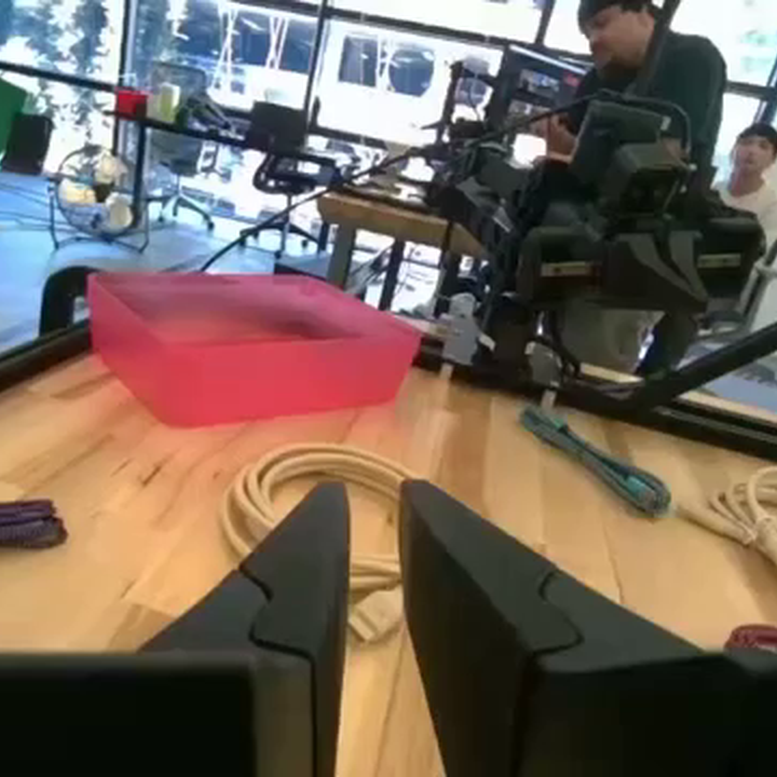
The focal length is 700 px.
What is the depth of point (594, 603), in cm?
6.7
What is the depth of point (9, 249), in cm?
400.1
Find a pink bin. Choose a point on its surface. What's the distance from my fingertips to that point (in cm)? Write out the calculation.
Where the fingertips would meet: at (378, 518), depth ≈ 11.0 cm
Pink bin: at (229, 346), depth ≈ 49.2 cm
Forward = object depth - fingertip depth = 49.2 - 11.0 = 38.2 cm
Right of the fingertips ≈ -6.9 cm
Down from the fingertips ≈ -5.4 cm
Straight-line distance = √(forward² + right² + down²) = √(38.2² + (-6.9)² + (-5.4)²) = 39.2 cm
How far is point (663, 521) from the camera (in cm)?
52.5
